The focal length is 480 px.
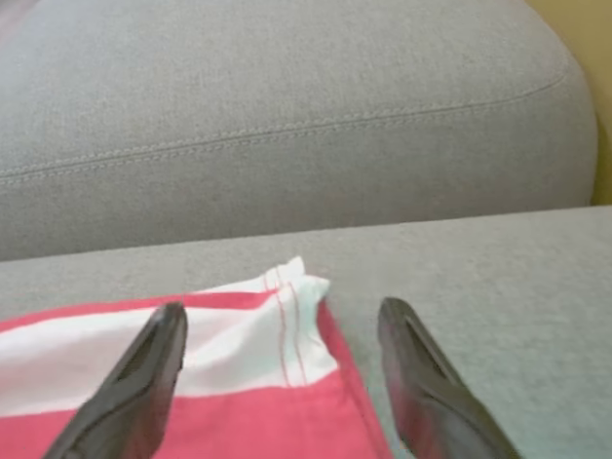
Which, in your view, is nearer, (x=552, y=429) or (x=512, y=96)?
(x=552, y=429)

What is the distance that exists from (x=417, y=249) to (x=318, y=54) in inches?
8.96

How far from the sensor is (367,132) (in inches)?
14.04

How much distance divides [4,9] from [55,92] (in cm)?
197.6

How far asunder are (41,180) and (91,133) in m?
0.05

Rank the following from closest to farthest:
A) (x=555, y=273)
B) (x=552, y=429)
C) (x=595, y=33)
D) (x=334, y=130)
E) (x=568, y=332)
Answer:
(x=552, y=429) → (x=568, y=332) → (x=555, y=273) → (x=334, y=130) → (x=595, y=33)

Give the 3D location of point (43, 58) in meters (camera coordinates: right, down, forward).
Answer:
(-0.234, -0.152, 0.427)

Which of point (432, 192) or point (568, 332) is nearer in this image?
point (568, 332)

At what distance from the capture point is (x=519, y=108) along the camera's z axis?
36.9cm

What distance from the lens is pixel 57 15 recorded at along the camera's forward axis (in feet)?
1.68

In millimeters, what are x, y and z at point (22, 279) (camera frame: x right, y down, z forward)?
(-133, 23, 215)

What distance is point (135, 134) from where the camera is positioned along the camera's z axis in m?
0.36

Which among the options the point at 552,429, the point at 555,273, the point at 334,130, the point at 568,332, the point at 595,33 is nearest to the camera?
the point at 552,429

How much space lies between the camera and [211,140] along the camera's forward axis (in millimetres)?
352

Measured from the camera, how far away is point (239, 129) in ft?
1.16

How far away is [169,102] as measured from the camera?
0.36 metres

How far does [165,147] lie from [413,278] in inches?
9.12

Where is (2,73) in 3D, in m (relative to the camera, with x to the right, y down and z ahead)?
(-0.273, -0.140, 0.426)

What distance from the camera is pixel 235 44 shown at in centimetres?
39.6

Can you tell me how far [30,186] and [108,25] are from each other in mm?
188

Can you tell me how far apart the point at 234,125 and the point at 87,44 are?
0.19 meters

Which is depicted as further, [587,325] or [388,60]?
[388,60]

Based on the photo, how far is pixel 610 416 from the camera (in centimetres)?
13.7
